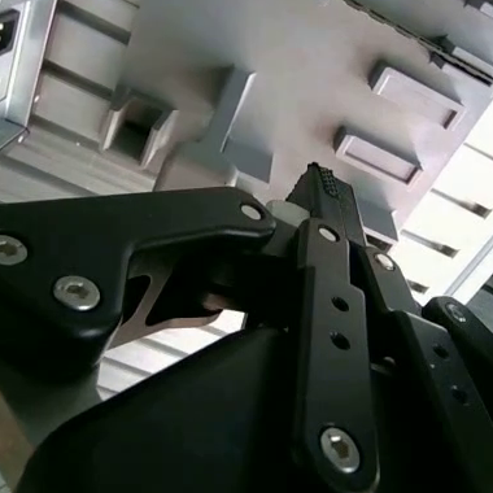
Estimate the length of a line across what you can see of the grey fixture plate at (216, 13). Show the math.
Actual size ≈ 21.9 cm
Edge pixels: (143, 1), (487, 104)
Size in pixels = √((487 - 143)² + (104 - 1)²) = 359 px
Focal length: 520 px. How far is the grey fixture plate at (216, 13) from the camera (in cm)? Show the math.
Depth = focal length · actual size / size in pixels = 520 · 21.9 / 359 = 31.7 cm
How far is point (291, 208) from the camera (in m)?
0.140
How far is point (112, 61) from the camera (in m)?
0.323
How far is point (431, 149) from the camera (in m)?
0.340
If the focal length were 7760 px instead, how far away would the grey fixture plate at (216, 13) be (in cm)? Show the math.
Depth = focal length · actual size / size in pixels = 7760 · 21.9 / 359 = 473.4 cm
